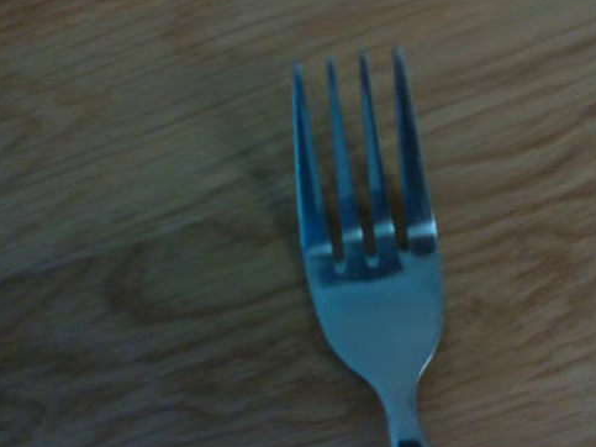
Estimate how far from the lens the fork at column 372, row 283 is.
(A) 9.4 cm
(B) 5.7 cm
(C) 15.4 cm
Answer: C
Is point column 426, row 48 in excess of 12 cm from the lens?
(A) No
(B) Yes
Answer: B
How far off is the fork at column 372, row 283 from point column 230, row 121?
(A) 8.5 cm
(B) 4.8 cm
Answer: B
